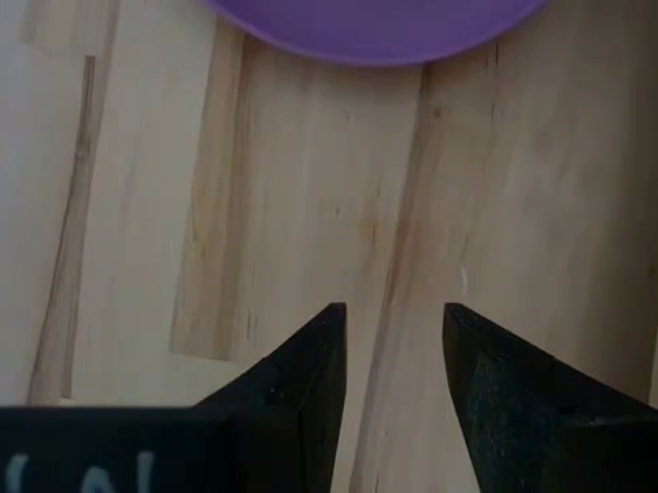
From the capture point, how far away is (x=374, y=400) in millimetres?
203

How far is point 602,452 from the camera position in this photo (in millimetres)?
47

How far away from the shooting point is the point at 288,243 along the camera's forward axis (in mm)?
201

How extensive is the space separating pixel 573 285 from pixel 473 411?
141 mm

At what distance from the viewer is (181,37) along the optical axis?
0.198m

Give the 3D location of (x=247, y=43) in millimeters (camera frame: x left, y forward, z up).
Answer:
(35, 197, 89)

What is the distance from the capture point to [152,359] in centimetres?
20.7

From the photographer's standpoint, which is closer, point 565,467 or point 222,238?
point 565,467

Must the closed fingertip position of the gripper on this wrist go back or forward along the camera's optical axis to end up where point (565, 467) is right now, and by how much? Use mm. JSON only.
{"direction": "back", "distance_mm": 54}

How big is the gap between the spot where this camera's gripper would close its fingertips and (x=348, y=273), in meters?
0.093

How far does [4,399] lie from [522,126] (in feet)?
0.872

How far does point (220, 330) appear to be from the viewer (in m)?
0.205

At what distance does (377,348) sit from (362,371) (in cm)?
1.3

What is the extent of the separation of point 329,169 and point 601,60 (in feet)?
0.430

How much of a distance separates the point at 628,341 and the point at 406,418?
11.0cm

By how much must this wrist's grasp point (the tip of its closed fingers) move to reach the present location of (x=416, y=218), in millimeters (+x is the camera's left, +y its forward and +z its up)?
(-21, 89, 33)

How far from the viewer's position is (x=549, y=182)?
19.4cm

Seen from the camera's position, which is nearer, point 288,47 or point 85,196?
point 288,47

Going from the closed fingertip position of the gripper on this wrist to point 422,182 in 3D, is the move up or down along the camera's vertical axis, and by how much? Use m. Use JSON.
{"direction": "up", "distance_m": 0.049}

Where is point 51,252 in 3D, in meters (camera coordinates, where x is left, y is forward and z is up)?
(0.124, 0.206, -0.003)

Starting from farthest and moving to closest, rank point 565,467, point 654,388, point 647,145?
point 647,145, point 654,388, point 565,467

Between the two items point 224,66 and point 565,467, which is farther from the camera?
point 224,66

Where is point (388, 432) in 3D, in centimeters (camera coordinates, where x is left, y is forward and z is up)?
(-2.8, 20.3, -8.6)

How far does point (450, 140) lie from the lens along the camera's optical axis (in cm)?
19.5

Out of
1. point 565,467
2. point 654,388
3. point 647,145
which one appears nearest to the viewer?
point 565,467

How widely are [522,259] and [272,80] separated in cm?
13.8

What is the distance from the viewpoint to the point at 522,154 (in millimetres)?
194
